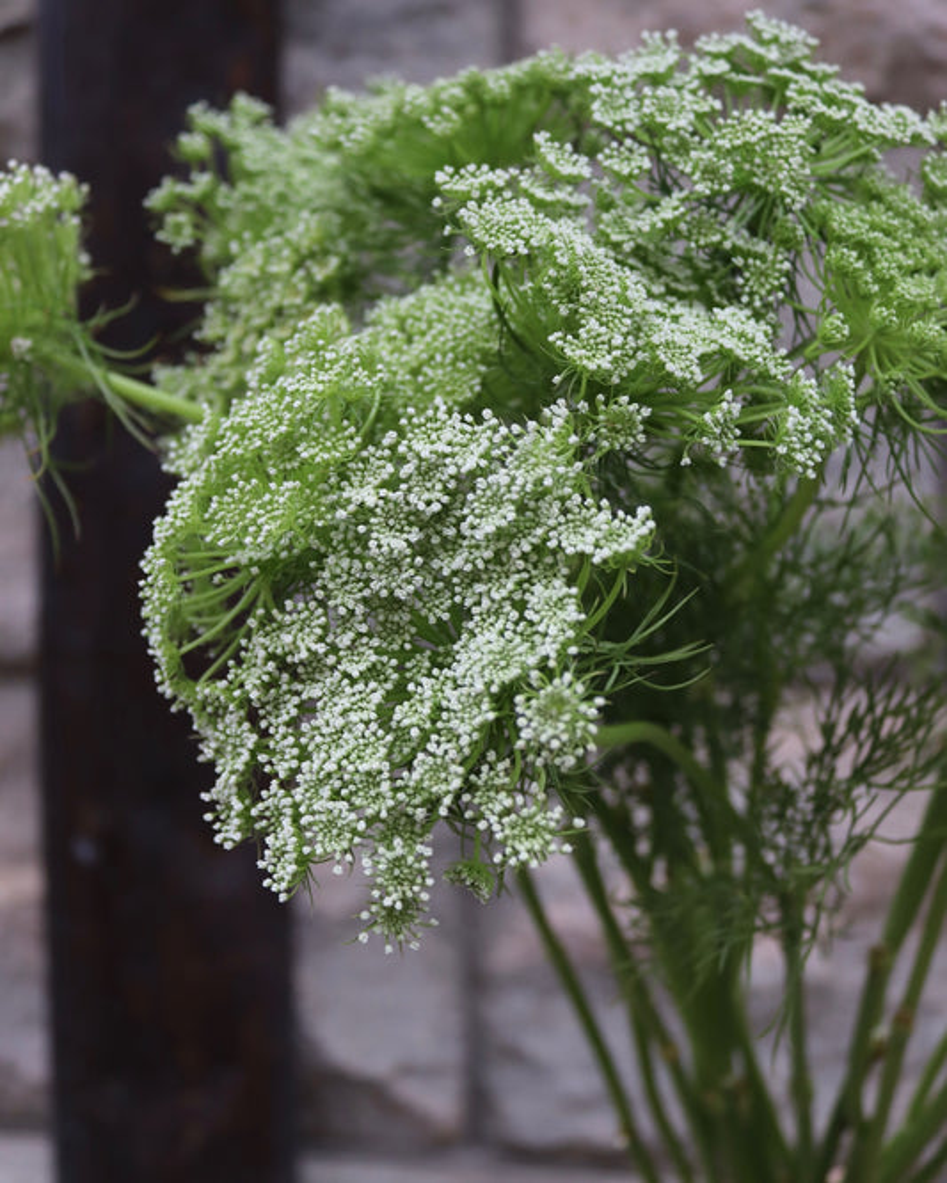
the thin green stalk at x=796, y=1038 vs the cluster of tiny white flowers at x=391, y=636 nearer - the cluster of tiny white flowers
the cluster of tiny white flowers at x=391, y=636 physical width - 8.8 cm
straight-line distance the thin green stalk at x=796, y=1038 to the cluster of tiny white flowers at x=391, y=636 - 16.2 cm
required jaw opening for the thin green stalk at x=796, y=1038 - 0.4 cm
